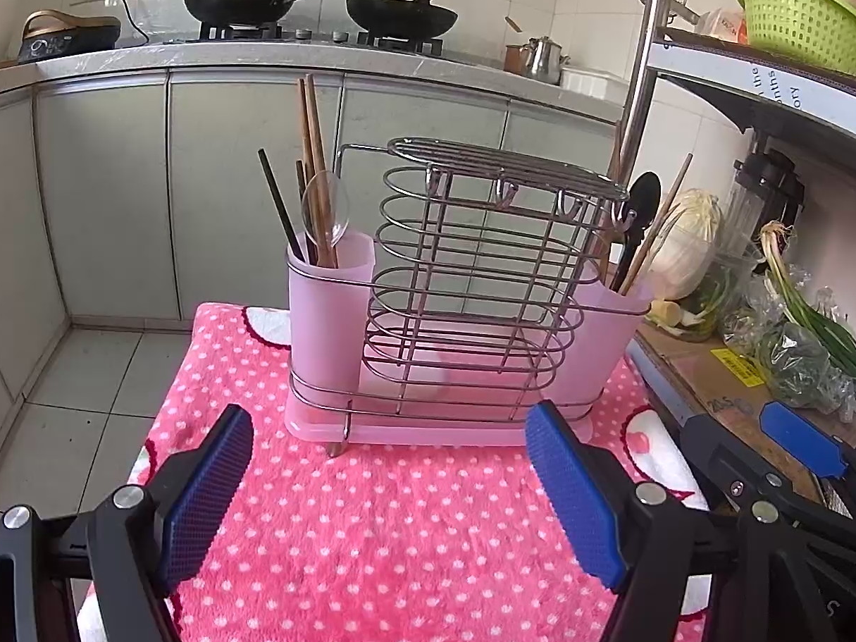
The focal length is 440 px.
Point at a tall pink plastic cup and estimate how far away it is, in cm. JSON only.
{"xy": [327, 301], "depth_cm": 27.8}
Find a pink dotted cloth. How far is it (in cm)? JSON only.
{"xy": [418, 581], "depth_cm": 25.1}
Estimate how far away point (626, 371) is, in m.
0.459
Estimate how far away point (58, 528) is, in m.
0.062
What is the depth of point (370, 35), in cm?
106.2
